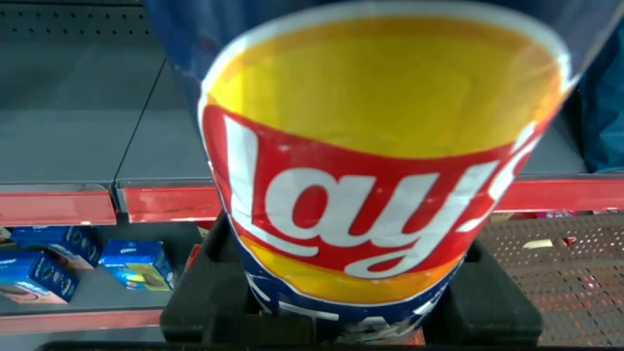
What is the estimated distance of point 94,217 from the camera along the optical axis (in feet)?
1.140

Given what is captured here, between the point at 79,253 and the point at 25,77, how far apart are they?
1.102 feet

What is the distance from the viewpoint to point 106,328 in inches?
25.00

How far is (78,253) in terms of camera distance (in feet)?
2.013

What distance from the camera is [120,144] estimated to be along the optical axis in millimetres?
370

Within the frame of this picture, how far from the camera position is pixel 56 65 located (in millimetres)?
471

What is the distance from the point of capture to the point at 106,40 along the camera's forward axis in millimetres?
514

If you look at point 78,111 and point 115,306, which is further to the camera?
point 115,306

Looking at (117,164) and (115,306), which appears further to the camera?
(115,306)

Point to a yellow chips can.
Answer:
(379,146)

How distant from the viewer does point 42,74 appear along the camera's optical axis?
18.01 inches

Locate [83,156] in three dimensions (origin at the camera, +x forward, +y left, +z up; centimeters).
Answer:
(35.9, 25.8, 2.3)

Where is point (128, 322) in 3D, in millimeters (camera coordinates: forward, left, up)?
(627, 362, -288)

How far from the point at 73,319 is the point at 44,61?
1.551 feet

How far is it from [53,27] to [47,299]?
19.46 inches

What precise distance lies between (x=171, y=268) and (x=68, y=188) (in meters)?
0.314

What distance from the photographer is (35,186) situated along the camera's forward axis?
33.5 centimetres
